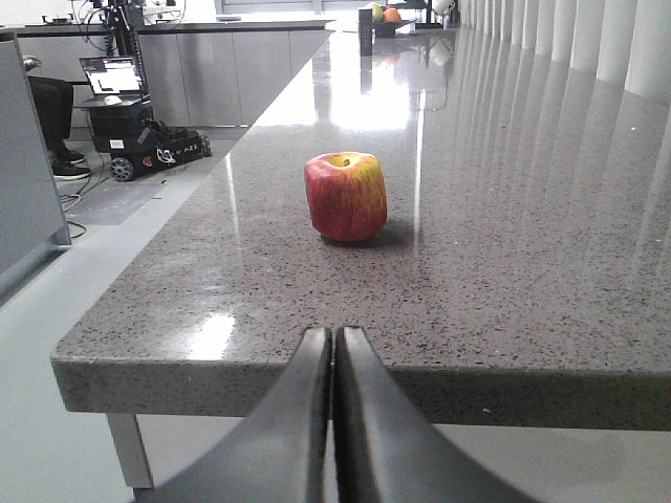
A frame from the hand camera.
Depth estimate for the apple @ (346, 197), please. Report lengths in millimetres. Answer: Around 388 mm.
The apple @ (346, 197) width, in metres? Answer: I'd put it at 0.061 m.
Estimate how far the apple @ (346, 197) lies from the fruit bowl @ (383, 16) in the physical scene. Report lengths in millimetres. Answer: It's about 2071 mm.
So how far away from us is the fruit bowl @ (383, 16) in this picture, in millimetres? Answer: About 2235 mm from the camera.
